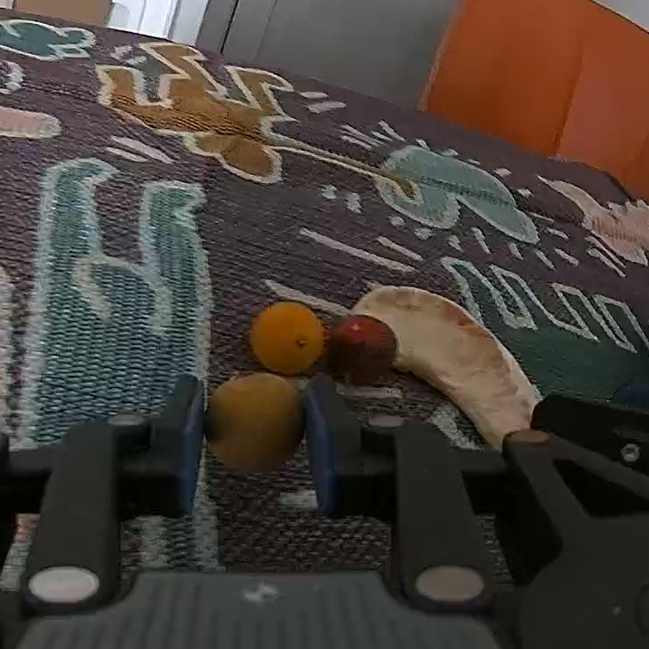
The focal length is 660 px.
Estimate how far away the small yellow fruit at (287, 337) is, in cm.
22.3
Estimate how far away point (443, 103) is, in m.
0.702
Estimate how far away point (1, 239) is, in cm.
22.8
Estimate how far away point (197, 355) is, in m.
0.215
